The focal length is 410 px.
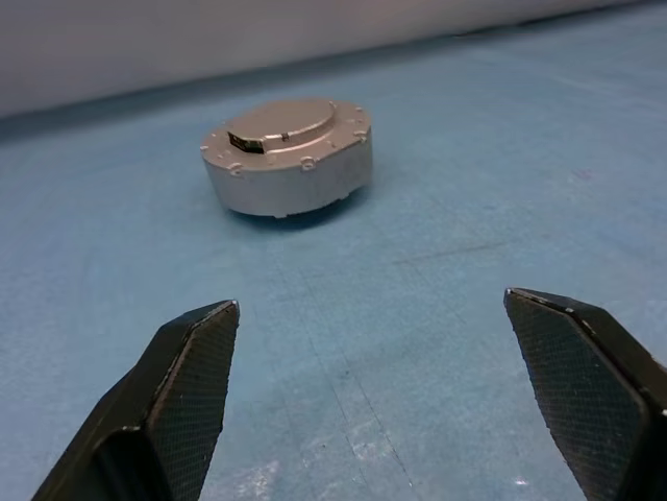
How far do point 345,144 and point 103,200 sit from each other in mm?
177

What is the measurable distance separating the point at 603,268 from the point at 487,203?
70 mm

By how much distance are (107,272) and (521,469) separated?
0.210 m

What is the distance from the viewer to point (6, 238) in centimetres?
25.2

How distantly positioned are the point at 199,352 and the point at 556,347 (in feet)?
0.235

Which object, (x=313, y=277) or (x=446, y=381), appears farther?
(x=313, y=277)

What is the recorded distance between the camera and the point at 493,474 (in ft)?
0.422

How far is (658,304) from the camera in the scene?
171mm

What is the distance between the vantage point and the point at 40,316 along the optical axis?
7.79 inches

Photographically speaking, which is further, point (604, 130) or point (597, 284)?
point (604, 130)

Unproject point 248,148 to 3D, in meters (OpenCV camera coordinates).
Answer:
(-0.043, -0.055, 0.210)

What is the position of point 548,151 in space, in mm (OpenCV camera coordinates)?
(148, -71, 276)

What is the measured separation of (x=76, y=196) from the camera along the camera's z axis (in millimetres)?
284

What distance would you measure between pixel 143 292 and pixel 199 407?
0.144m

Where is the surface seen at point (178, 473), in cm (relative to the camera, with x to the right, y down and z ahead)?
(-2.6, 3.7, 6.9)

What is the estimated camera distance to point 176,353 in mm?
74

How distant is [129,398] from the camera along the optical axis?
0.212ft

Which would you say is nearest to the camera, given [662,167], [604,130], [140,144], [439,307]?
[439,307]

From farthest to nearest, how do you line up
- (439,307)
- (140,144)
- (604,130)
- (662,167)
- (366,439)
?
(140,144) → (604,130) → (662,167) → (439,307) → (366,439)

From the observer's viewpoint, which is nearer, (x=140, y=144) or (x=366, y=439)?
(x=366, y=439)

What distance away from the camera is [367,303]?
0.185 m

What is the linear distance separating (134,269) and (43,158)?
205 mm

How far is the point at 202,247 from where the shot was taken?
0.227 metres
